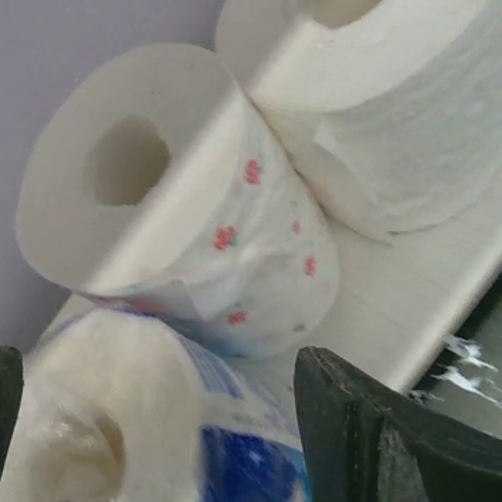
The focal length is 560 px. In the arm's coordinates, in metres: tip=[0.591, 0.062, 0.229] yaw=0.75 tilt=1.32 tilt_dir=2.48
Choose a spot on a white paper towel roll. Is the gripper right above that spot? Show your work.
White paper towel roll: at (166, 204)
Spot straight below the gripper: (201, 375)
Offset right in the picture ≈ -0.011 m
Offset up in the picture ≈ 0.061 m
Picture right, in the arm's axes = (cos(yaw), sin(yaw)) = (cos(0.75), sin(0.75)) = (0.732, 0.682)
Picture up, in the arm's axes = (-sin(yaw), cos(yaw)) = (-0.682, 0.732)
Move = offset right × picture right + offset up × picture up = -0.011 × (0.732, 0.682) + 0.061 × (-0.682, 0.732) = (-0.050, 0.037) m
New position = tip + move = (0.591, 0.062) + (-0.050, 0.037) = (0.541, 0.099) m
Length of the move = √((-0.050)² + 0.037²) = 0.062 m
Lined up (within 0.02 m)? 0.062 ≥ 0.02, so no
